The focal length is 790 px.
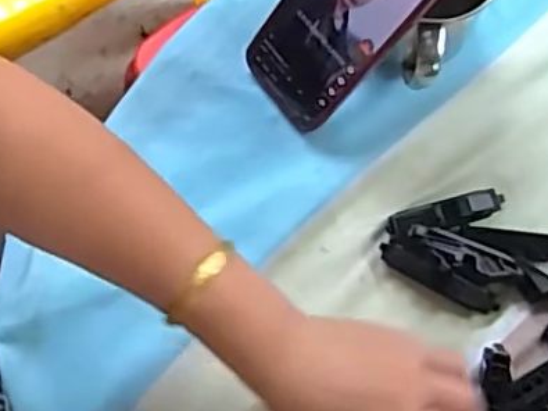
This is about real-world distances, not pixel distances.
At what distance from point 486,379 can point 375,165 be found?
151mm

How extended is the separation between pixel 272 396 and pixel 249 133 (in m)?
0.198

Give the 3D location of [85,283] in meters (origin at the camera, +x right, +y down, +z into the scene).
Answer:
(-0.126, 0.051, 0.526)

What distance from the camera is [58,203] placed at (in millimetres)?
383

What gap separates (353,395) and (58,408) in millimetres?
204

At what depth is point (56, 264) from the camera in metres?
0.527

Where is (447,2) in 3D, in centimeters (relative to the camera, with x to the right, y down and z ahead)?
(10.5, -12.4, 47.7)

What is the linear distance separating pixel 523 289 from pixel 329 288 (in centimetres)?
12.5

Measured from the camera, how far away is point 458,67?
56.4cm

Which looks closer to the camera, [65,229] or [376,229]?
[65,229]

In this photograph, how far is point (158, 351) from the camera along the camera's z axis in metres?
0.521

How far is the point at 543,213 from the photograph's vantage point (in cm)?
54.6

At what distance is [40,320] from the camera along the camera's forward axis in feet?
1.709

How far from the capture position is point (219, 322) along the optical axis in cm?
41.0

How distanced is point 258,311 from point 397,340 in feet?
0.269

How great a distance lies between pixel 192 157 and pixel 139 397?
16.1cm

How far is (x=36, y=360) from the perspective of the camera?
1.696 ft

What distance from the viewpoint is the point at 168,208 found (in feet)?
1.318

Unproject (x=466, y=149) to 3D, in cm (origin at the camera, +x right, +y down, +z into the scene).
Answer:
(13.3, -4.0, 55.7)
